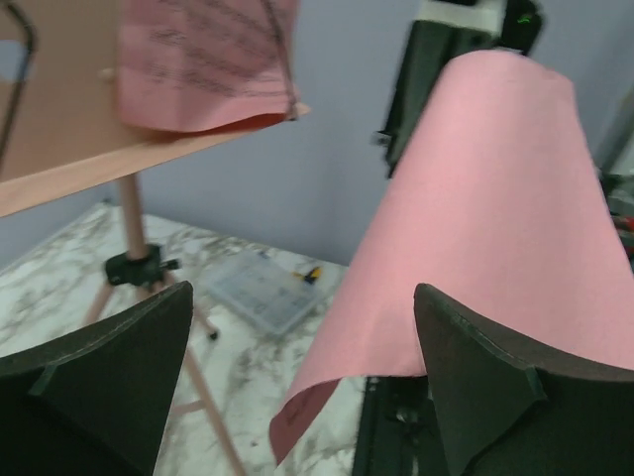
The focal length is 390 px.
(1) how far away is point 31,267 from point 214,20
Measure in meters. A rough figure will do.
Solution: Just about 0.70 m.
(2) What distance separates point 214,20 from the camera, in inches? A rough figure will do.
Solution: 12 in or so.
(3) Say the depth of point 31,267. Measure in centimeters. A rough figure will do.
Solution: About 75 cm from the camera.
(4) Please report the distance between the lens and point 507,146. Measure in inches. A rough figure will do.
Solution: It's roughly 9 in from the lens.
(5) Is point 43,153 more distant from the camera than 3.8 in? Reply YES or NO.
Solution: YES.
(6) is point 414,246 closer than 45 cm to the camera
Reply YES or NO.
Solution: YES.
